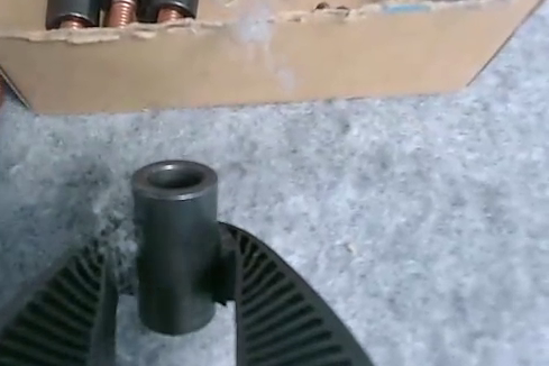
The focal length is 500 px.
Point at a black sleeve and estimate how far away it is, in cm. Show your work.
Pixel: (176, 248)
Endpoints: (169, 159), (189, 332)
Size in the image = √((189 − 169)² + (332 − 159)²) = 174 px
Physical size ≈ 3.9 cm
Distance from the camera = focal length × physical size ÷ size in the image = 500 × 3.9 ÷ 174 = 11.2 cm
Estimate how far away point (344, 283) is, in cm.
15.2
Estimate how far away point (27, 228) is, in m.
0.161
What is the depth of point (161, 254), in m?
0.106
